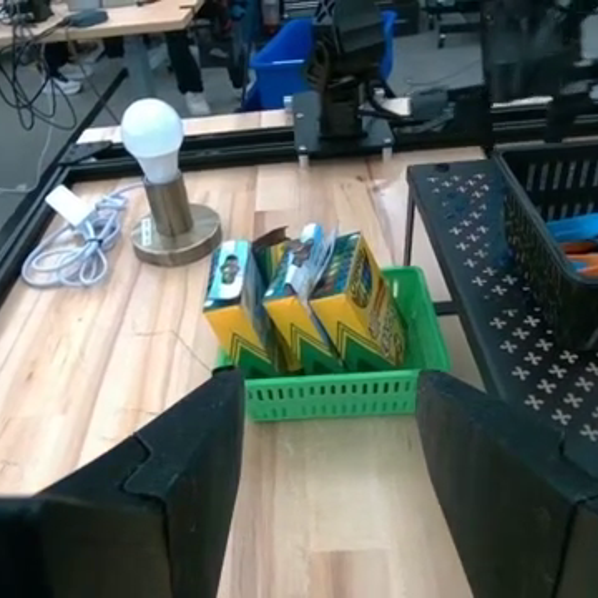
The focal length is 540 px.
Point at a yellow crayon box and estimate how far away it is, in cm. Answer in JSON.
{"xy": [235, 313], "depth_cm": 34.2}
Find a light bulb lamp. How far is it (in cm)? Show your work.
Location: (175, 238)
Edge pixels: (163, 102), (179, 265)
Apparent size = √((179 - 163)² + (265 - 102)²) = 164 px
Real size ≈ 15.7 cm
Distance from the camera = focal length · real size / apparent size = 540 · 15.7 / 164 = 51.7 cm
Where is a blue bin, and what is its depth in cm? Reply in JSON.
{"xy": [278, 60], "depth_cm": 186.0}
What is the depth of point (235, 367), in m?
0.37
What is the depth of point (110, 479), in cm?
6.3
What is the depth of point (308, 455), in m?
0.37
